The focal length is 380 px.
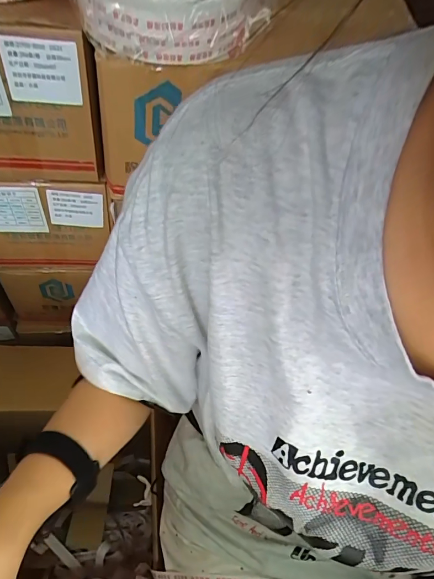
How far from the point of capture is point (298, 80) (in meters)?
0.18

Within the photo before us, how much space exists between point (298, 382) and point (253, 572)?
31.2 cm

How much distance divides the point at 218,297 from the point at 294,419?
0.298 feet

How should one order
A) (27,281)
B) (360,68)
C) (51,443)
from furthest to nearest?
(27,281) → (51,443) → (360,68)

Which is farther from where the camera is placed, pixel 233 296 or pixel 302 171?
pixel 233 296

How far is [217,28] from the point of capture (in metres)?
0.44

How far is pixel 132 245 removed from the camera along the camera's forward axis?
8.56 inches

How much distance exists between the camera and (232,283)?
205 mm

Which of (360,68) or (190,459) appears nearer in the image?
(360,68)

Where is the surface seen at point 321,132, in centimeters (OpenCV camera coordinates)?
(4.1, -5.8, 17.8)

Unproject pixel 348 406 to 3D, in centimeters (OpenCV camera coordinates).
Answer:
(8.1, 7.5, 23.3)

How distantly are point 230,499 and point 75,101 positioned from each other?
49.9 centimetres

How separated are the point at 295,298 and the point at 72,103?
0.42 meters

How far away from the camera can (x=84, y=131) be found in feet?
1.72

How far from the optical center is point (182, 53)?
17.07 inches

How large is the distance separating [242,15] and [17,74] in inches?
9.67

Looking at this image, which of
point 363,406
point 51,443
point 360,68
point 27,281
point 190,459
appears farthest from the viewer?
point 27,281

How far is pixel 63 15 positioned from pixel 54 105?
8.2cm

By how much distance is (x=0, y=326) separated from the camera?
2.596ft

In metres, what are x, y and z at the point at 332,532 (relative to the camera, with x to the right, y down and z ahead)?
(0.083, 0.174, 0.247)

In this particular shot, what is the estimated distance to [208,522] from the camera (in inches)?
15.93

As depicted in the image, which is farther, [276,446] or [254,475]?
[254,475]

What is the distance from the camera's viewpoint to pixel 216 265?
0.640 feet
